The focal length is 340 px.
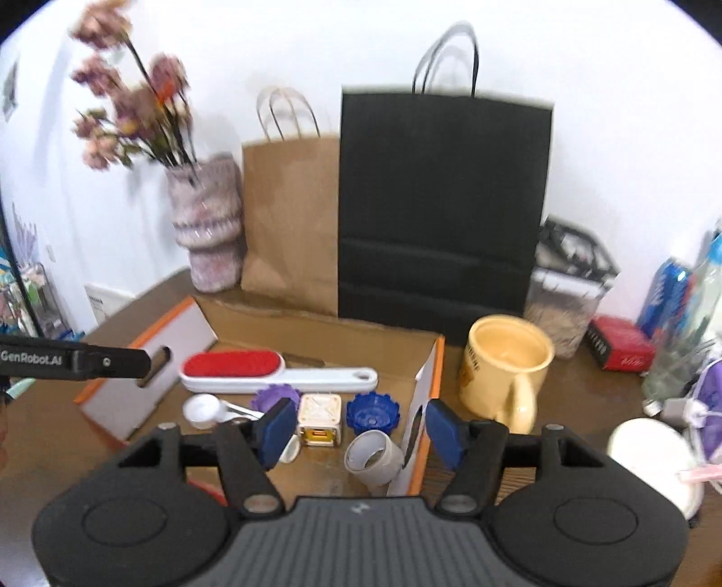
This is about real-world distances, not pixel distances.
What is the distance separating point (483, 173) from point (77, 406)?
1.643ft

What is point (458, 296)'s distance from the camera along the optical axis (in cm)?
41.7

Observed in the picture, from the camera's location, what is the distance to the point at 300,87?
17.01 inches

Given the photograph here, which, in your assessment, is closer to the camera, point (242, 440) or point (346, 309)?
point (242, 440)

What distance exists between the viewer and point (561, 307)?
0.381 m

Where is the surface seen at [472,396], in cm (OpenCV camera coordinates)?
(11.8, 7.6, 34.0)

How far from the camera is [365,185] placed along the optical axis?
0.391m

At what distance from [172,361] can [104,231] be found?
796 mm

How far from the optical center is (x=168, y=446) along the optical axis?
7.3 cm

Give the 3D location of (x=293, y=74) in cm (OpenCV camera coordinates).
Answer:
(-10.9, -40.3, 42.2)

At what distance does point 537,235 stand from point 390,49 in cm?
33.4

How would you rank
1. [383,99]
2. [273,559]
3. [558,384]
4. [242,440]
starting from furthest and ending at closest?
[558,384] → [383,99] → [242,440] → [273,559]

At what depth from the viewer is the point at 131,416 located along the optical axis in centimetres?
30.4

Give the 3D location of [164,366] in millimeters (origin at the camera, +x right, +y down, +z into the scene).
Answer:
(-244, 51, 363)

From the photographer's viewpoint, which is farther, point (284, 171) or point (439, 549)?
point (284, 171)

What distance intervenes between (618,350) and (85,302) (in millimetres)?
1717

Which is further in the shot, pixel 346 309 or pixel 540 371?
pixel 346 309

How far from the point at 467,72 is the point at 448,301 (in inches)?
12.83

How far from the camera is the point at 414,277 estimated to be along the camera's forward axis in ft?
1.403

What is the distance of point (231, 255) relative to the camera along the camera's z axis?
57.6 centimetres

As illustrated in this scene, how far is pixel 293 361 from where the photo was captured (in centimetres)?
41.4

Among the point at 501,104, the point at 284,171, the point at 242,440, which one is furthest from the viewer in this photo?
the point at 284,171

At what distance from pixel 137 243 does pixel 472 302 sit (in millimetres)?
869
